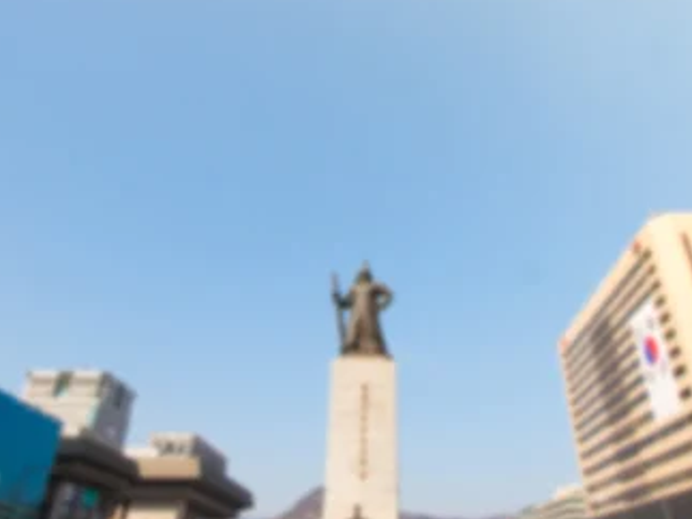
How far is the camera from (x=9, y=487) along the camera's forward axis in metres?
54.4

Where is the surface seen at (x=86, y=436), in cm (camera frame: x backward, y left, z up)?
(-6713, 2838, -1924)

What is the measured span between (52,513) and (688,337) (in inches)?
2853

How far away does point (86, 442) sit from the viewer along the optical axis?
65.7 metres

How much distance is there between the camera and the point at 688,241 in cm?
7384

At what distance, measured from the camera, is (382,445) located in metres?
17.9

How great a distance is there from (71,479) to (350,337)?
58.4 meters

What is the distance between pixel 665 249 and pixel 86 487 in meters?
74.6

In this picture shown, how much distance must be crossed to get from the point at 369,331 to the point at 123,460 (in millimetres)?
61100

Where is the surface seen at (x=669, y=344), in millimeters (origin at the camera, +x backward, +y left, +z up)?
(-71411, -40169, -10267)

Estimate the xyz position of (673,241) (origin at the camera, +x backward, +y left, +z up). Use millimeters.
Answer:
(-73004, -42089, 2497)

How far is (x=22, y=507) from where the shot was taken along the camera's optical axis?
56.2 m

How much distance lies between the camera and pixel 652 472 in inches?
3041

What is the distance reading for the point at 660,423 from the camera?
73.8 meters

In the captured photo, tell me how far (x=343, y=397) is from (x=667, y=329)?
66746 millimetres

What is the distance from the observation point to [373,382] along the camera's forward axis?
61.1 feet

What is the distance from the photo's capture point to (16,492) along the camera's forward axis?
55.3m
